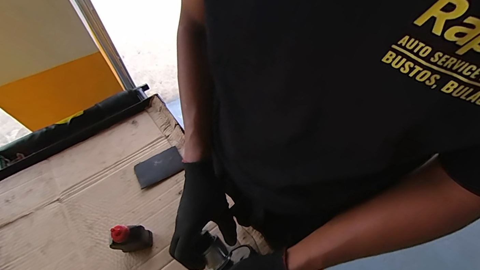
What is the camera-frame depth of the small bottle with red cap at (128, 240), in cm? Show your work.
Edges: (110, 239), (153, 238)
Actual size parallel to the image plane ≈ 8.0 cm
Apparent size = √((153 - 110)² + (239 - 238)²) = 43 px
Focal length ≈ 230 px
Depth = focal length · actual size / apparent size = 230 · 8.0 / 43 = 42.8 cm
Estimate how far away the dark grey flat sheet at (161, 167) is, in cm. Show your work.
Edges: (137, 178), (181, 156)
Actual size parallel to the image plane ≈ 12.5 cm
Apparent size = √((181 - 137)² + (178 - 156)²) = 49 px
Depth = focal length · actual size / apparent size = 230 · 12.5 / 49 = 58.7 cm
